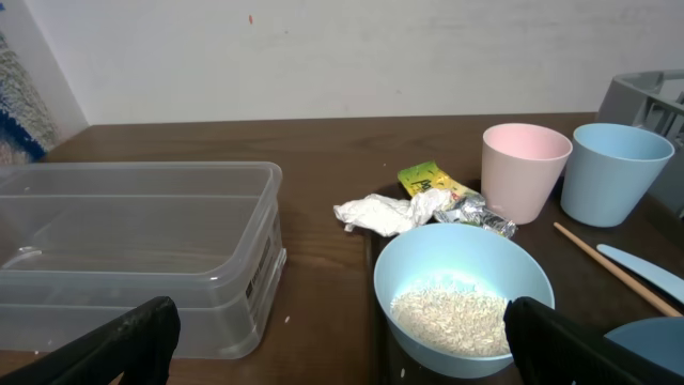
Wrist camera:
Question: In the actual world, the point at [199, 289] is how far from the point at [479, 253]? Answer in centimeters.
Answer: 20.8 cm

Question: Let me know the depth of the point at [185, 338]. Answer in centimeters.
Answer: 24.2 cm

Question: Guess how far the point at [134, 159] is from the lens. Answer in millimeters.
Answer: 536 mm

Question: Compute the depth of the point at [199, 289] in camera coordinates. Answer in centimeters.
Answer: 19.9 cm

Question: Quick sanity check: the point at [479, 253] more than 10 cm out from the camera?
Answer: yes

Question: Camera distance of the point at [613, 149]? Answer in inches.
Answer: 13.4 in

